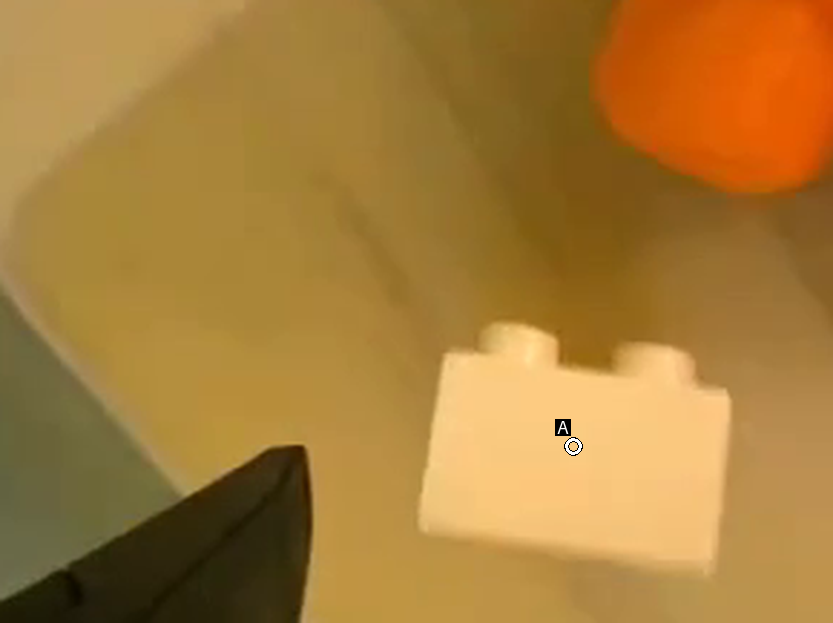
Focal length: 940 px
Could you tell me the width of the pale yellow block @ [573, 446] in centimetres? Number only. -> 2.0
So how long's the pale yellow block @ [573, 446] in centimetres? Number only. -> 3.1
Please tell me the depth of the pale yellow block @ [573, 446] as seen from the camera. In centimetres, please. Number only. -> 9.9
